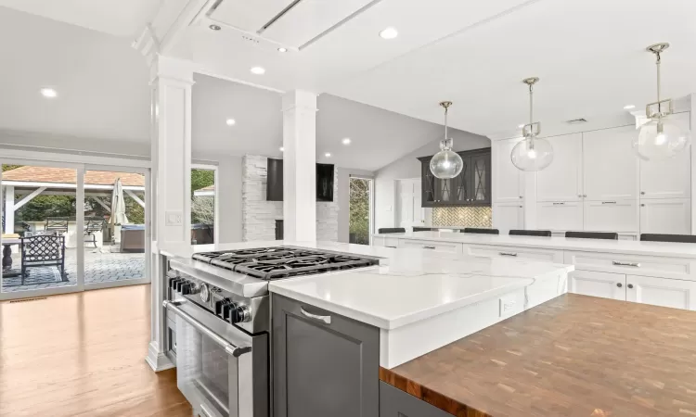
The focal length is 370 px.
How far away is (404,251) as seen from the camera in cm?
240

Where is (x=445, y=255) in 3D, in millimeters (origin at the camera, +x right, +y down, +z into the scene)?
(587, 281, 2223)

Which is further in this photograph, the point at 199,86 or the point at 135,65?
the point at 199,86

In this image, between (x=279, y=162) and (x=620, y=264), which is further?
(x=279, y=162)

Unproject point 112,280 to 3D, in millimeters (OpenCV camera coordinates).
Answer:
(-3589, 1097, 5660)

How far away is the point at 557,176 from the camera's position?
5.44 meters

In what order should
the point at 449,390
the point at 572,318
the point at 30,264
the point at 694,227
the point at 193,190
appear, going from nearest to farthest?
the point at 449,390
the point at 572,318
the point at 694,227
the point at 30,264
the point at 193,190

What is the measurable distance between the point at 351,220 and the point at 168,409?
6520mm

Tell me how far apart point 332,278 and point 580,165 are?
199 inches

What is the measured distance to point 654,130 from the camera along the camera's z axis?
8.21 feet

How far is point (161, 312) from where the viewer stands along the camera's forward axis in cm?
278

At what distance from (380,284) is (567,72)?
304 centimetres

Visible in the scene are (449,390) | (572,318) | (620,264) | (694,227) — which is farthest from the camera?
(694,227)

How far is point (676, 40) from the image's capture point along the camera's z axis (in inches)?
104

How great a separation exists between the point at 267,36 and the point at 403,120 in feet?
15.8

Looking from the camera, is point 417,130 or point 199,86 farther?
point 417,130

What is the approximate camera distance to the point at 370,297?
1.17 meters

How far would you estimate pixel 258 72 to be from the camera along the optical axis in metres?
3.09

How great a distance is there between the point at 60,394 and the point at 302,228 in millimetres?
2062

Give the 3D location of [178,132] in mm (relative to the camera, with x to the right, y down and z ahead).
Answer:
(-1287, -582, 2818)

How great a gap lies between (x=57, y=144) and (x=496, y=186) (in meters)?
6.52

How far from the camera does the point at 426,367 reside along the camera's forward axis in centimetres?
95

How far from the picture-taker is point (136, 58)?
3936 millimetres
